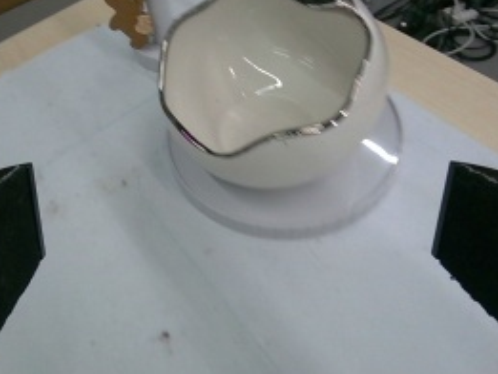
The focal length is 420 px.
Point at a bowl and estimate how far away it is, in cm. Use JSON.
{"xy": [275, 62], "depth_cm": 28.7}
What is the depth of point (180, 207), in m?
0.29
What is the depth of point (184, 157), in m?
0.30
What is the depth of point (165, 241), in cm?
27.6
